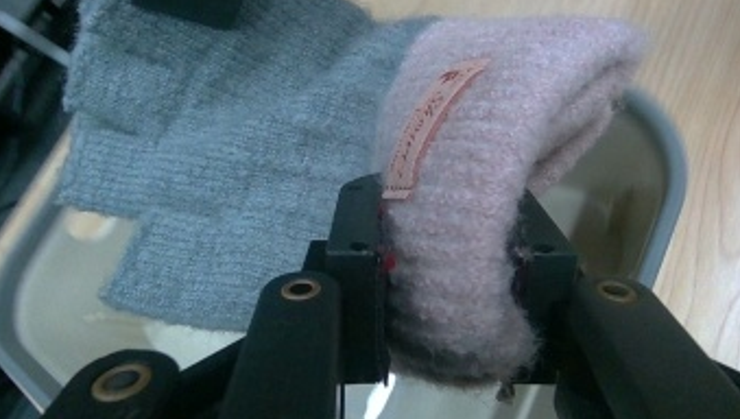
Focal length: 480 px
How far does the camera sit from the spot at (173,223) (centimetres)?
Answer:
11.6
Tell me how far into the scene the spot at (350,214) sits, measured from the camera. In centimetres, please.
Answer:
8.4
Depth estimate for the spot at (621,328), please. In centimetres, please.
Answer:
6.1
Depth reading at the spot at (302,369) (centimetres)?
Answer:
5.5
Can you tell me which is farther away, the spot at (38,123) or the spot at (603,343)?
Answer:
spot at (38,123)
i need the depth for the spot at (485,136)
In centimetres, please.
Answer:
8.2
